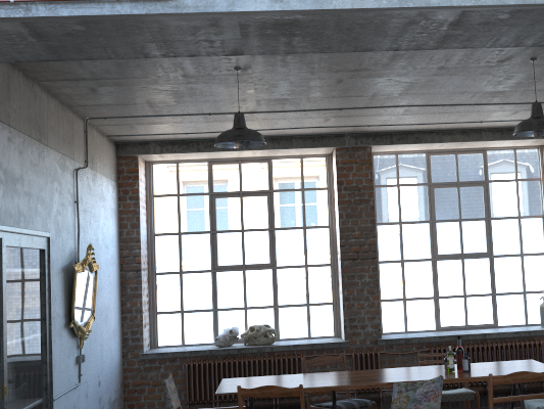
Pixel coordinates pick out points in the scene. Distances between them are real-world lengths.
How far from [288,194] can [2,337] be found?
884 centimetres

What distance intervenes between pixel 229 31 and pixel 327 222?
8.80m

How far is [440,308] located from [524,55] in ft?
20.7

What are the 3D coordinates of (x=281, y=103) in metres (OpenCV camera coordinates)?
(0.11, -1.20, 10.83)

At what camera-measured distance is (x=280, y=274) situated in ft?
46.7

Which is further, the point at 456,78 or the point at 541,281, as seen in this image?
the point at 541,281

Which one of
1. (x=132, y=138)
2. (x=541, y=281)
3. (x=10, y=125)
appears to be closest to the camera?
(x=10, y=125)

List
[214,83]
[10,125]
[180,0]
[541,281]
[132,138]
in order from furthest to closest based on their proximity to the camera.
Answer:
[541,281] > [132,138] > [214,83] > [10,125] > [180,0]

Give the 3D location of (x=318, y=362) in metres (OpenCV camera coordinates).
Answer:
(0.50, 1.67, 9.66)

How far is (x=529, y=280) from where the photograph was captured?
1419 cm

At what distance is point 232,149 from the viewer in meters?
13.5

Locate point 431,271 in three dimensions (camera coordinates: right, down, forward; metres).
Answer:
(2.52, 1.06, 14.22)

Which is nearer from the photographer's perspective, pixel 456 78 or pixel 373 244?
pixel 456 78

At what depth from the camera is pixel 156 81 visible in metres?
9.33

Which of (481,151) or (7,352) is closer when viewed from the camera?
(7,352)

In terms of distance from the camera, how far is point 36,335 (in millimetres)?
6629

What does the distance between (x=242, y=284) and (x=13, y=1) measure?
938 centimetres

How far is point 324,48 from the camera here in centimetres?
619

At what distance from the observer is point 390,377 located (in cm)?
828

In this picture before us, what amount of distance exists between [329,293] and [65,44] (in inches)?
352

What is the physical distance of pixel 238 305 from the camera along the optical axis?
46.6 ft

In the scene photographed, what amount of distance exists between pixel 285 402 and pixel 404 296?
2.51 meters

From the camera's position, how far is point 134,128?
1226 cm
